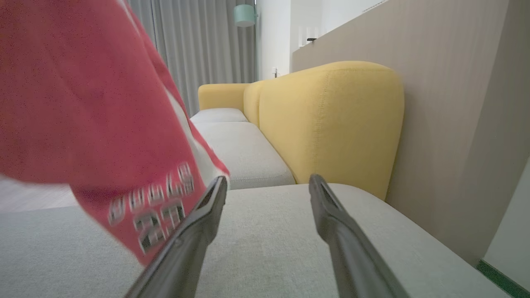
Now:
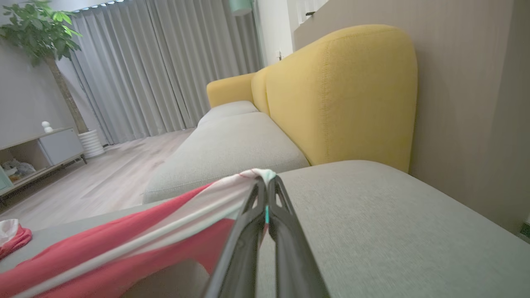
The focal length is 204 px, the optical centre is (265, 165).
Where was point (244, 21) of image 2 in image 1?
[245, 33]
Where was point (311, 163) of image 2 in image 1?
[297, 180]
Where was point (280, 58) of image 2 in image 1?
[276, 74]
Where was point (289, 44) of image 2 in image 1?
[286, 64]
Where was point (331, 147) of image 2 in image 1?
[318, 168]
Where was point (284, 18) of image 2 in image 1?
[285, 38]
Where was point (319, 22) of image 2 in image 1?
[319, 49]
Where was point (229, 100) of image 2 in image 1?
[219, 105]
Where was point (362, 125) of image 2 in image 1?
[350, 152]
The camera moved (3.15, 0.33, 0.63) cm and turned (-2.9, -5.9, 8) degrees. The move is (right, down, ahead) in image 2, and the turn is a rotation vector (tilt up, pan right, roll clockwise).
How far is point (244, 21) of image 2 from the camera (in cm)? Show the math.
Match in image 1: (245, 33)
Lens distortion: small
Without the rotation = (245, 33) rotated by (2.9, 5.9, -8) degrees = (246, 22)
Parallax in x = 246 - 244 = 2 px, too small to triangulate
Estimated depth: about 317.8 cm
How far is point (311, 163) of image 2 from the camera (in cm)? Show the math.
Match in image 1: (297, 180)
Lens distortion: small
Without the rotation = (297, 180) rotated by (2.9, 5.9, -8) degrees = (320, 164)
Parallax in x = 320 - 311 = 9 px, too small to triangulate
Estimated depth: about 70.8 cm
